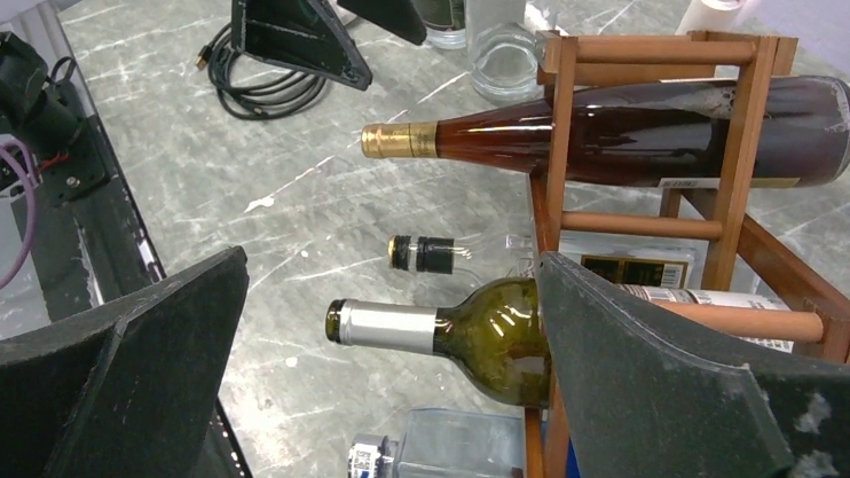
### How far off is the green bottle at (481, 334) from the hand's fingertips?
About 15.3 cm.

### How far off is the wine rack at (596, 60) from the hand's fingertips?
About 20.7 cm.

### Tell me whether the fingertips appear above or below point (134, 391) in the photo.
Above.

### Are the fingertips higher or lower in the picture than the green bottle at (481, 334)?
Higher.

